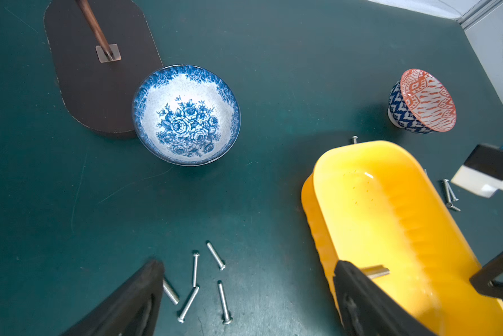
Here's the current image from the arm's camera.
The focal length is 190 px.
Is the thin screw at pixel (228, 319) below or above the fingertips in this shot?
below
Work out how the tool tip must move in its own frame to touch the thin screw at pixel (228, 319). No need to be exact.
2 cm to the left; 15 cm down; 5 cm forward
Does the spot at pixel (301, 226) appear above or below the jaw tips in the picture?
above
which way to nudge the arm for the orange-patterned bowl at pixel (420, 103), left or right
right
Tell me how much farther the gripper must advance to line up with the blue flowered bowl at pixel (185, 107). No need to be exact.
approximately 20 cm
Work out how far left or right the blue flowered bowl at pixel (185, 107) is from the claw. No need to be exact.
9 cm to the left
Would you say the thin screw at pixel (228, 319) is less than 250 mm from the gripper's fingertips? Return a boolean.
true
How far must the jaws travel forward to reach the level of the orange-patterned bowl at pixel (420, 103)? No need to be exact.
approximately 31 cm
